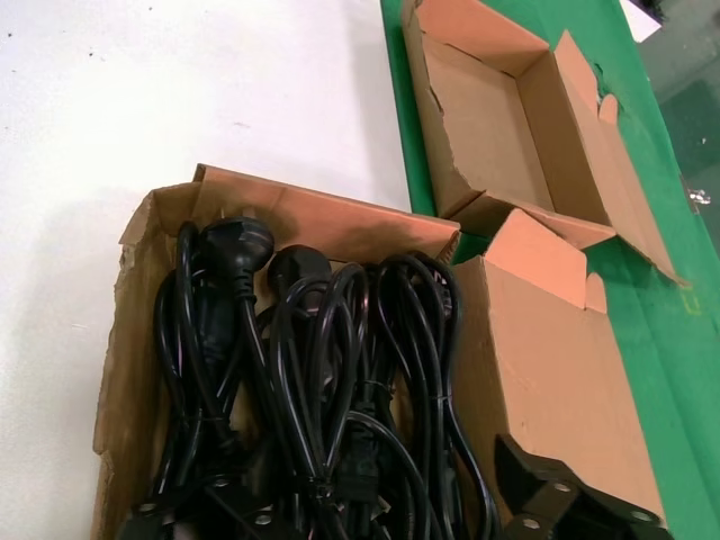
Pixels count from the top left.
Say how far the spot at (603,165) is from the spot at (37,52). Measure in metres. roughly 0.555 m
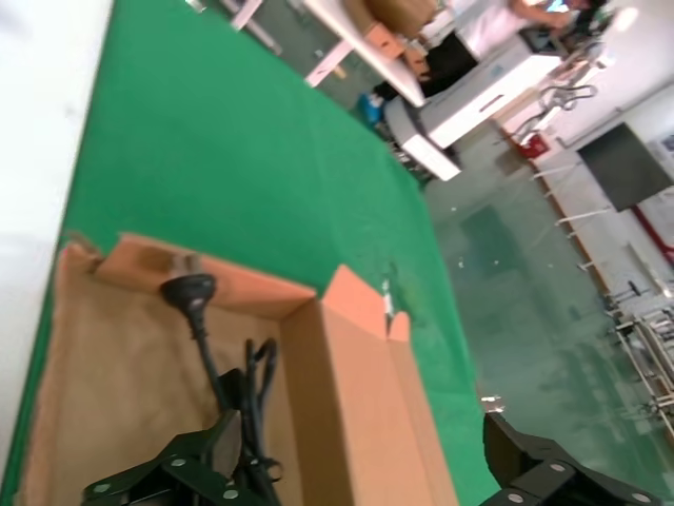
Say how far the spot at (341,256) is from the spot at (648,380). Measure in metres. roughly 6.267 m
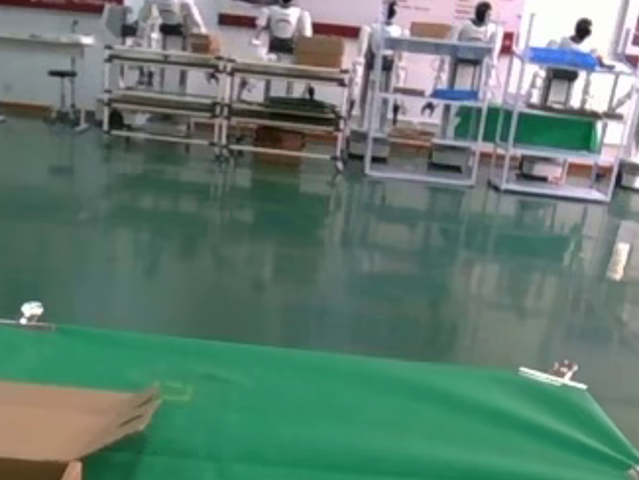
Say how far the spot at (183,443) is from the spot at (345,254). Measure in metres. roughly 3.411 m
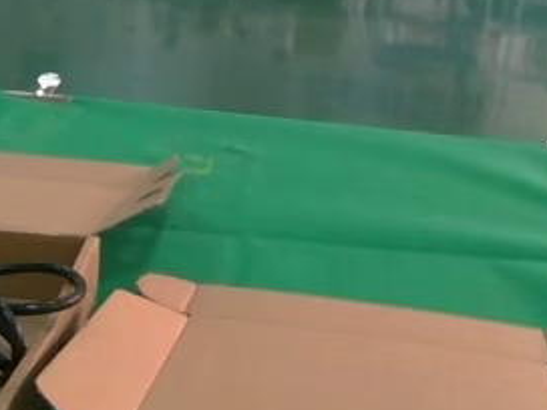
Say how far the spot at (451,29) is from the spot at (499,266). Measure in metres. roughly 3.540 m
